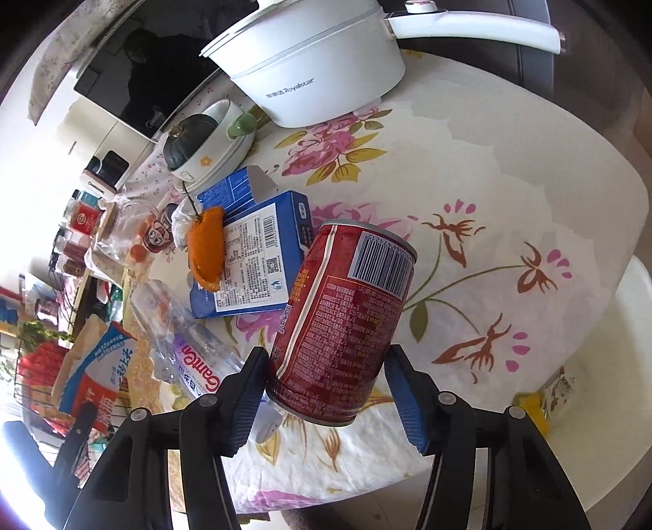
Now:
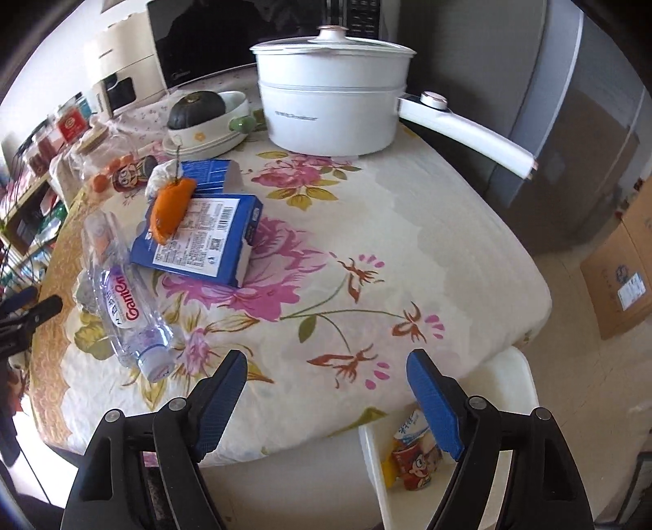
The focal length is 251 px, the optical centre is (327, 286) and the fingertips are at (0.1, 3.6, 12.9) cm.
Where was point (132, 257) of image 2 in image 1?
[194, 313]
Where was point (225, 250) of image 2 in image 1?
[286, 266]
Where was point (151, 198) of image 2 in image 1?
[184, 246]
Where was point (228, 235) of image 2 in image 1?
[282, 248]
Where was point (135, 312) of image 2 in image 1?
[215, 380]
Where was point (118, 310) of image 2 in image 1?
[196, 384]
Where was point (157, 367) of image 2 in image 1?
[264, 426]
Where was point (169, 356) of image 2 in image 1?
[272, 410]
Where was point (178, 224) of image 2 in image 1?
[223, 260]
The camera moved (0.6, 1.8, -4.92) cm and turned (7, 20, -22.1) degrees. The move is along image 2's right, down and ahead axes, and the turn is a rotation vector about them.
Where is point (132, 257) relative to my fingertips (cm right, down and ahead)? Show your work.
Match in image 1: (194, 313)
Lens distortion: too large to triangulate
Depth by eye ~ 23.1 cm
Right of the camera ~ -23.3 cm
Down from the camera ~ -3.6 cm
From the fingertips = (right, down, depth) - fingertips = (-23.3, -3.6, 23.1) - (0.1, 3.6, 12.9) = (-23.4, -7.2, 10.2) cm
Between the fingers? no
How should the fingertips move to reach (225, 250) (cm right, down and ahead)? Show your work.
Match in image 1: (286, 266)
Lens distortion: too large to triangulate
Depth by eye ~ 21.5 cm
Right of the camera ~ -9.3 cm
Down from the camera ~ -3.4 cm
From the fingertips = (right, down, depth) - fingertips = (-9.3, -3.4, 21.5) - (0.1, 3.6, 12.9) = (-9.4, -7.0, 8.6) cm
Between the fingers? no
